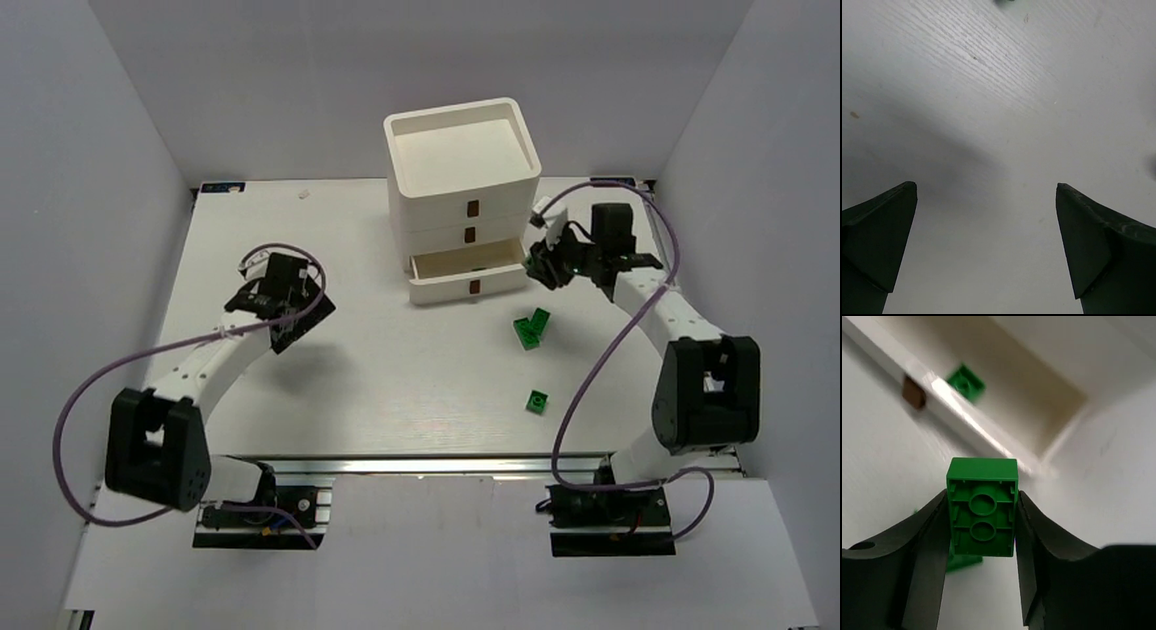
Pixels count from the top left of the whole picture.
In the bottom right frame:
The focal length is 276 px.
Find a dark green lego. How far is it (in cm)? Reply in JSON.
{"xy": [983, 507], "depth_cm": 12.7}
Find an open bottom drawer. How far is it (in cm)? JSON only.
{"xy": [982, 437], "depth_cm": 21.2}
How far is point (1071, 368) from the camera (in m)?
0.20
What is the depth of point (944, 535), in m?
0.12
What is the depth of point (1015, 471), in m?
0.13
